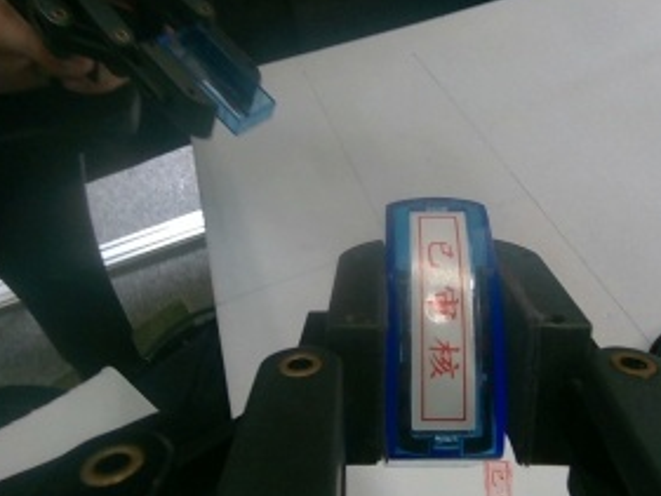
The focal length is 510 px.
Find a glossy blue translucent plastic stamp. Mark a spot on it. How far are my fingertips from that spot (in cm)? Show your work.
Where the fingertips would meet: at (430, 285), depth: about 11.2 cm
Glossy blue translucent plastic stamp: at (443, 287), depth: about 8.7 cm
Forward = object depth - fingertip depth = 8.7 - 11.2 = -2.5 cm
Right of the fingertips: about 0.0 cm
Down from the fingertips: about -0.1 cm
Straight-line distance = sqrt(forward^2 + right^2 + down^2) = sqrt((-2.5)^2 + 0.0^2 + (-0.1)^2) = 2.5 cm
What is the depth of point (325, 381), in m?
0.07
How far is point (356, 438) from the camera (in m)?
0.08
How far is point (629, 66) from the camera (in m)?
0.39
